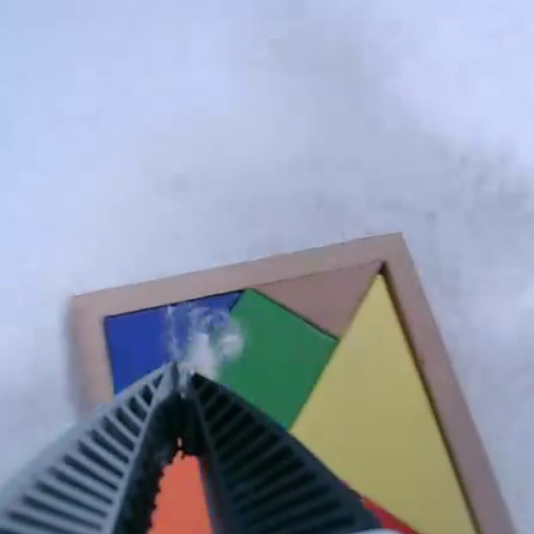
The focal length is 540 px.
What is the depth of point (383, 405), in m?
0.16
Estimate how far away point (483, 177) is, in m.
0.19
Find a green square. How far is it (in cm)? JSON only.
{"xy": [286, 354], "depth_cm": 16.0}
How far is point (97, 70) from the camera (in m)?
0.21
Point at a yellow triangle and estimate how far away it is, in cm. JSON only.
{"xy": [369, 423], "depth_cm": 16.0}
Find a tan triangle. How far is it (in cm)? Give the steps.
Pixel: (325, 299)
Endpoints: (317, 274), (329, 333)
Span in the image = √((329 - 317)² + (333 - 274)²) = 60 px
Physical span ≈ 1.9 cm
Distance from the camera = focal length · physical span / span in the image = 540 · 1.9 / 60 = 17.1 cm
